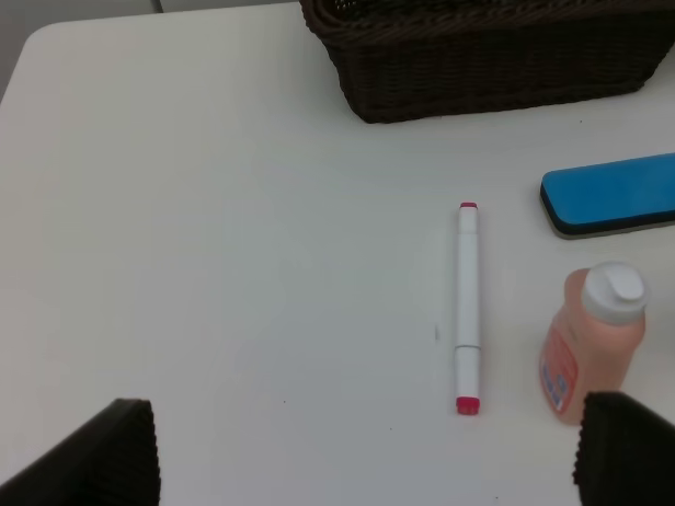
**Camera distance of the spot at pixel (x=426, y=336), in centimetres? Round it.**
Approx. 41 cm

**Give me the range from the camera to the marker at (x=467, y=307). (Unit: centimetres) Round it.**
Approx. 41 cm

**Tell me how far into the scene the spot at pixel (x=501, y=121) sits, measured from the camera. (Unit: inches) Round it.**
Approx. 21 in

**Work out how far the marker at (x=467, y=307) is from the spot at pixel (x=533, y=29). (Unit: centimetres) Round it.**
Approx. 20 cm

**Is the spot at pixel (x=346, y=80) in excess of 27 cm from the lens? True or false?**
True

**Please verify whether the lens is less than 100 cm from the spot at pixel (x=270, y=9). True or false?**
True

